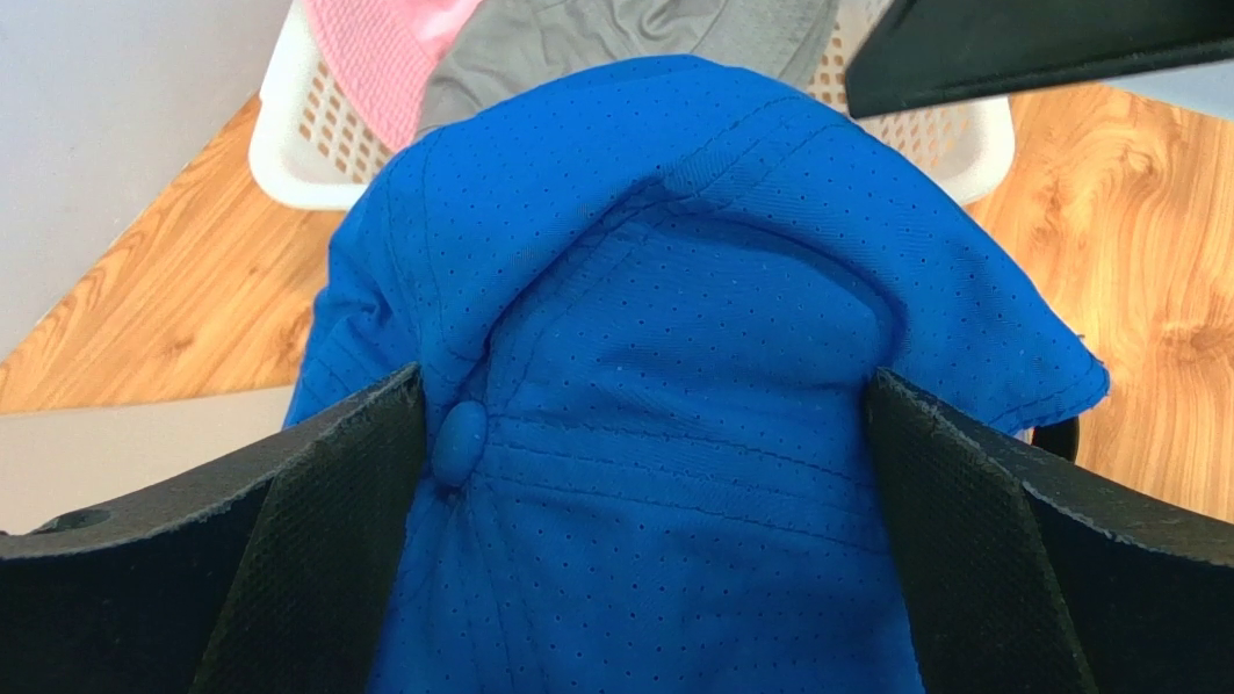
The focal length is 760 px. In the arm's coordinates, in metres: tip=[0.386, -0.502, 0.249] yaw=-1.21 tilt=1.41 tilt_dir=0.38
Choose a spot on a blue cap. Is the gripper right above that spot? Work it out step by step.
Blue cap: at (648, 255)
Going straight down, the gripper lands at: (647, 389)
Error right in the image ~ 0.002 m
Error up in the image ~ 0.016 m
Image right, in the arm's axes = (cos(yaw), sin(yaw)) = (cos(-1.21), sin(-1.21)) = (0.353, -0.936)
Image up, in the arm's axes = (-sin(yaw), cos(yaw)) = (0.936, 0.353)
Move = error right * image right + error up * image up = 0.002 * (0.353, -0.936) + 0.016 * (0.936, 0.353) = (0.016, 0.004) m
Target = tip + move = (0.386, -0.502) + (0.016, 0.004) = (0.402, -0.498) m
Distance to move = sqrt(0.016**2 + 0.004**2) = 0.016 m
Lined up (within 0.02 m)? 0.016 < 0.02, so yes
